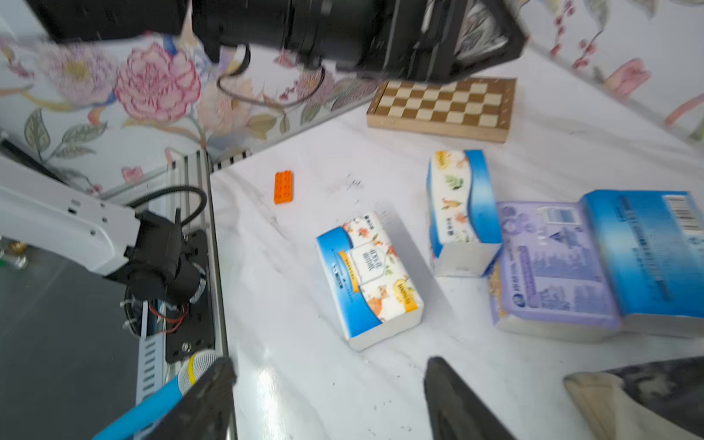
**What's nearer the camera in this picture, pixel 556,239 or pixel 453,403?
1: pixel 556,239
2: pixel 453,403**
2: pixel 453,403

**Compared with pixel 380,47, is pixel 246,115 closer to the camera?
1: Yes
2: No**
2: No

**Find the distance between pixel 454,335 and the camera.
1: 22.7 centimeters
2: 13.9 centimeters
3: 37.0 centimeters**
3: 37.0 centimeters

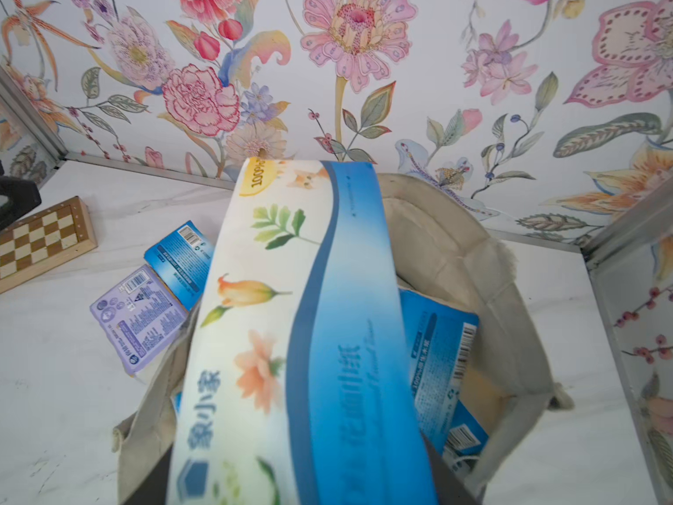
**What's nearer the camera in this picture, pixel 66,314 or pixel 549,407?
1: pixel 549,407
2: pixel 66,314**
1: pixel 549,407

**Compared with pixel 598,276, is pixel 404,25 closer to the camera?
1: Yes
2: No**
1: Yes

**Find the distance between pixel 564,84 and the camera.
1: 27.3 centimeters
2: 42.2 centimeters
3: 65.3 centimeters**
2: 42.2 centimeters

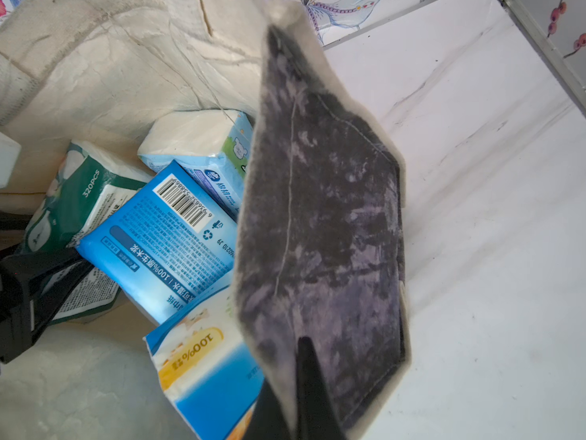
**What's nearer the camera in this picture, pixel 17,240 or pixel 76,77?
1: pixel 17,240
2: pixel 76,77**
2: pixel 76,77

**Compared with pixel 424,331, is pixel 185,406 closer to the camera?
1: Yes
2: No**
1: Yes

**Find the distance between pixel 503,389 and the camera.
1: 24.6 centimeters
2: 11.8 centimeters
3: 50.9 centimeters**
1: 24.6 centimeters

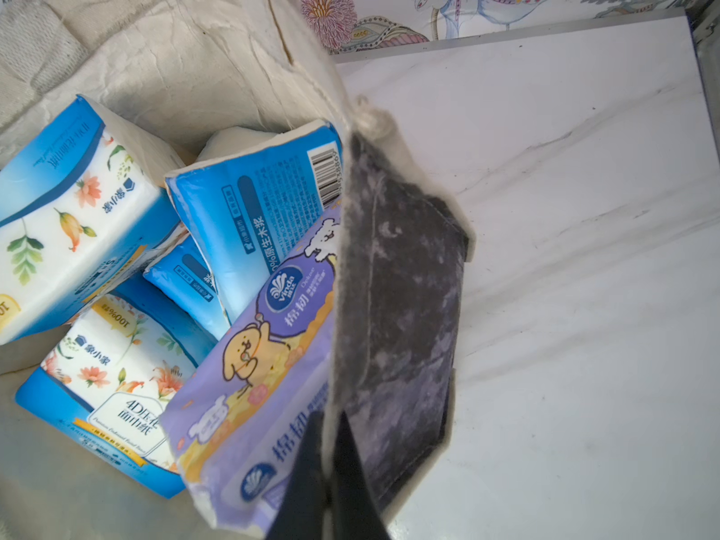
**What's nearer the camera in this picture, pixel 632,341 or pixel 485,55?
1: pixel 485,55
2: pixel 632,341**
2: pixel 632,341

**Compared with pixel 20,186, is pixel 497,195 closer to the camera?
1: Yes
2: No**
2: No

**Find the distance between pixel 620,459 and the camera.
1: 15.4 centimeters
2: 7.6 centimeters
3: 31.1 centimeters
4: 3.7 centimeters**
3: 31.1 centimeters

